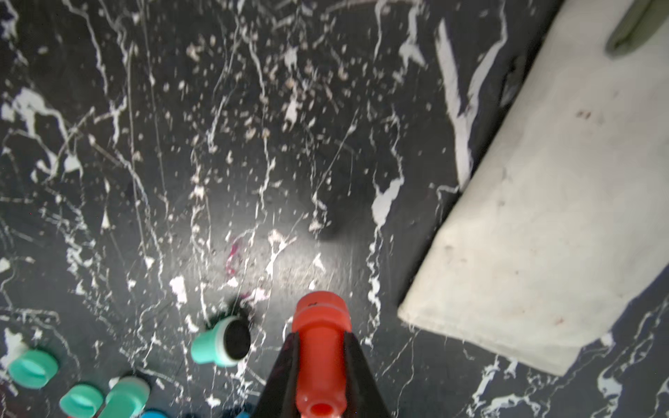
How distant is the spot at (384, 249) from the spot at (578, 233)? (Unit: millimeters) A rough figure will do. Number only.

109

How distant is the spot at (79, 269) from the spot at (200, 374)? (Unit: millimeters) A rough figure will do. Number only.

108

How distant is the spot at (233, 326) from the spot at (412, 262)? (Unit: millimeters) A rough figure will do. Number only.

119

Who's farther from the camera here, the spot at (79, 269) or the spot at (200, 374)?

spot at (200, 374)

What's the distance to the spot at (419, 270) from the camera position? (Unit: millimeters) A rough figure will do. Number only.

146

